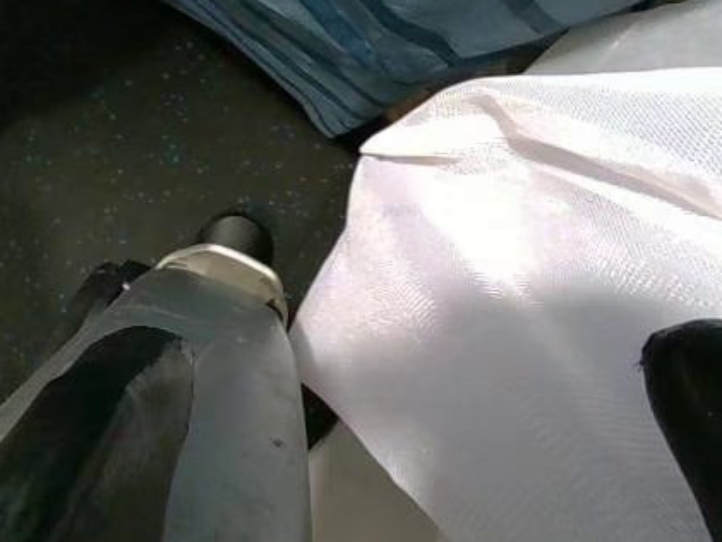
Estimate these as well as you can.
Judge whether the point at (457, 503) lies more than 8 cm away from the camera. Yes.
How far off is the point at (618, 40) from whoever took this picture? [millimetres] 256 mm.
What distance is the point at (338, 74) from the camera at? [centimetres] 39.0 cm.
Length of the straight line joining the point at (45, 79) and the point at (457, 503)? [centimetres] 53.5 cm.
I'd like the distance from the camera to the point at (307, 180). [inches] 23.5 in.
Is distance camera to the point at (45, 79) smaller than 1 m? Yes.
